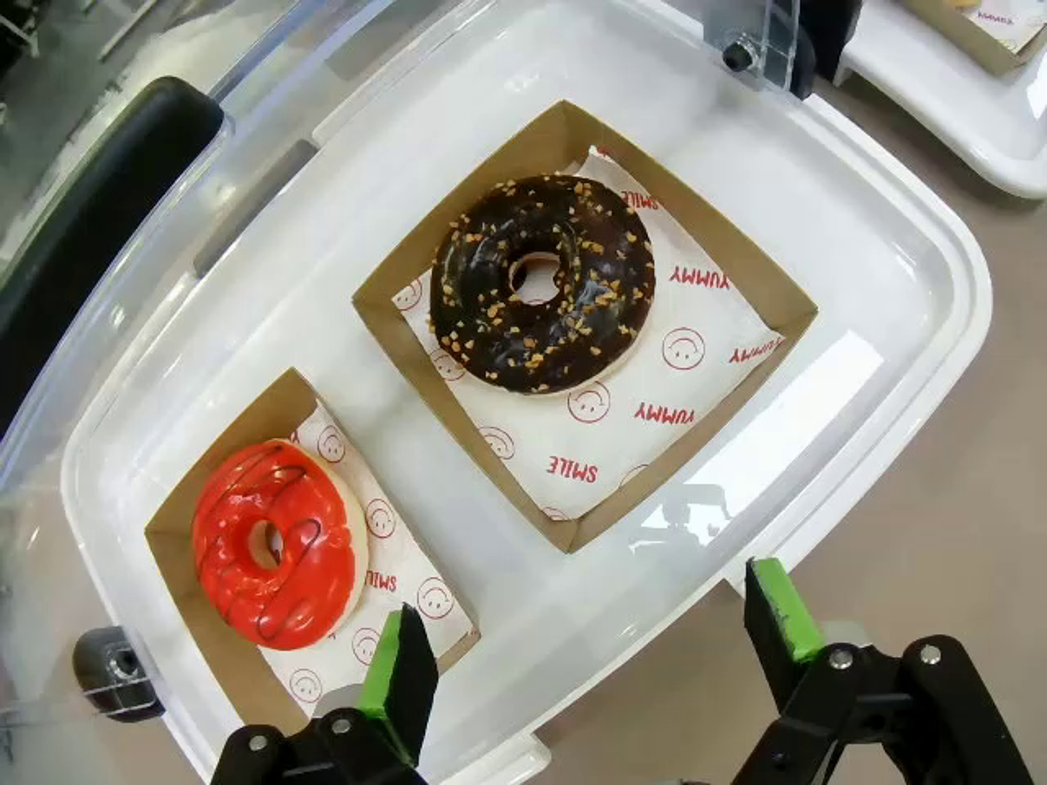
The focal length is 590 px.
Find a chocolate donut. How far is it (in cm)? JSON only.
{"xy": [525, 347], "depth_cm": 22.7}
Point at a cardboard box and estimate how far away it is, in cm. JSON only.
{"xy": [558, 138], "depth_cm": 24.9}
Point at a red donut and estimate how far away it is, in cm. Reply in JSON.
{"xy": [285, 597], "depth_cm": 23.8}
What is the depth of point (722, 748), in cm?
21.9
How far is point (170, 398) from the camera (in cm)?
29.8
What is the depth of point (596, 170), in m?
0.256
